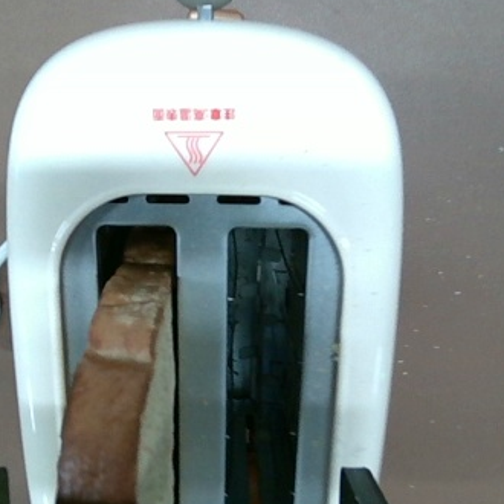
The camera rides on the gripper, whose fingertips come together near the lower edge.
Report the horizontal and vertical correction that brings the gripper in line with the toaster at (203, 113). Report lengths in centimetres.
Right by 0.8 cm and up by 10.3 cm

